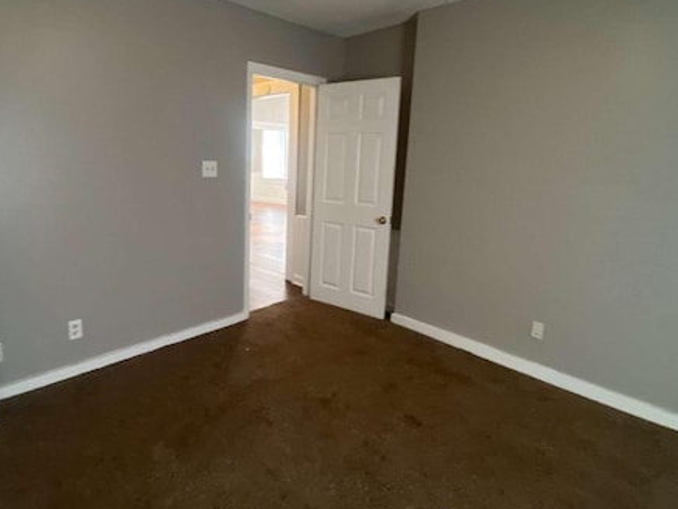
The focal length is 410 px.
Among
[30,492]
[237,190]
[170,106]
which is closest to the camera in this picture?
[30,492]

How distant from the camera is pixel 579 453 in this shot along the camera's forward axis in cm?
227

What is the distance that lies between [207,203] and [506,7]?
248cm

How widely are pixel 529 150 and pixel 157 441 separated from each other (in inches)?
110

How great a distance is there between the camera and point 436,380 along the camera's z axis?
9.27 feet

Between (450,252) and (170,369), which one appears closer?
(170,369)

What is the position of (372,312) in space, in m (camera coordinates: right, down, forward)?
(0.27, 0.50, 3.76)

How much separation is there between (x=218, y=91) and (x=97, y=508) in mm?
2547

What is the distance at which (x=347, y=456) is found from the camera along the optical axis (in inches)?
81.5

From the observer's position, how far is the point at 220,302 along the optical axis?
3270mm

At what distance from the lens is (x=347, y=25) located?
11.1 feet

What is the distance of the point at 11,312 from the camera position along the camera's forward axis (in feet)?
7.02

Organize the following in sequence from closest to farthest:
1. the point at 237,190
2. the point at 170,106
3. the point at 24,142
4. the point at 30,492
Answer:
the point at 30,492
the point at 24,142
the point at 170,106
the point at 237,190

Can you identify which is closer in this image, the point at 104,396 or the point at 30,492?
the point at 30,492

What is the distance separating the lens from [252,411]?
7.62ft

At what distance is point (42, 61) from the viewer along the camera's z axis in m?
1.99

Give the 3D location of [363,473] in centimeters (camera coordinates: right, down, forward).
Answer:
(9, 99, 198)

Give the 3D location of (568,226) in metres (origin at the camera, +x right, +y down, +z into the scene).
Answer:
(1.41, -0.19, 2.72)

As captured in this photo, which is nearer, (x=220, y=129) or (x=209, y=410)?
(x=209, y=410)

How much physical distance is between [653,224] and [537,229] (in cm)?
58

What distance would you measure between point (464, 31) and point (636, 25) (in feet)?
3.26

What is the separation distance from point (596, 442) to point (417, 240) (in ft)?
5.44

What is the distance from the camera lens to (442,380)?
9.29 ft
